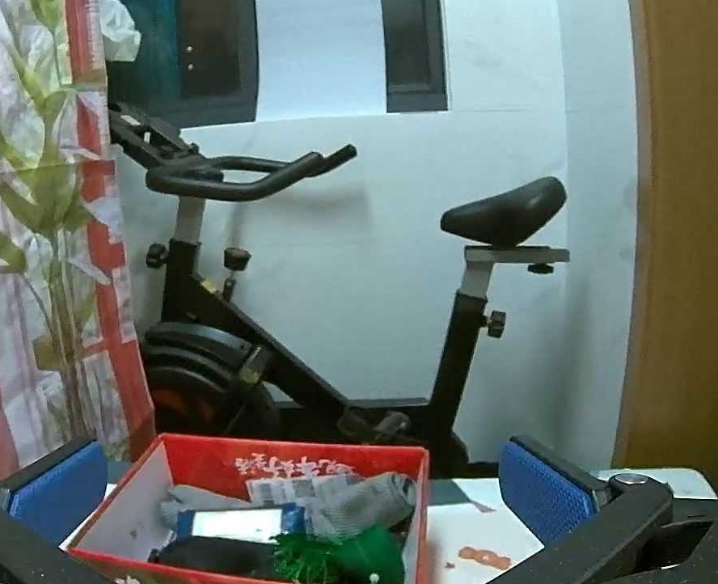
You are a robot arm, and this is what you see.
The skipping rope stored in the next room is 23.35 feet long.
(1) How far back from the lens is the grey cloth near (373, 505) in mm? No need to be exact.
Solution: Roughly 577 mm from the viewpoint.
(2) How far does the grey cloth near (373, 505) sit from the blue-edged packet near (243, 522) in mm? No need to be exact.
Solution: Looks like 129 mm.
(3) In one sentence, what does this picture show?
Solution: An open box of assorted items sits on a pale table between two blue-padded gripper jaws, with exercise equipment, a patterned curtain and a white wall behind it.
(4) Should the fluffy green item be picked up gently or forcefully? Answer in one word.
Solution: Gently
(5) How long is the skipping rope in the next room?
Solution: The skipping rope is 23.35 feet long.
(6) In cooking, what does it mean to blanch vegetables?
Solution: Boil briefly, then chill in iced water
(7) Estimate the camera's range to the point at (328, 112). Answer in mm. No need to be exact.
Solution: Depth: 1479 mm.
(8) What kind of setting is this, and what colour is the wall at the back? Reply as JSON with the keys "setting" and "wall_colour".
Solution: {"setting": "indoors", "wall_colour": "white"}
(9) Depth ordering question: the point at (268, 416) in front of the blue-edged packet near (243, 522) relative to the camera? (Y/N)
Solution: N
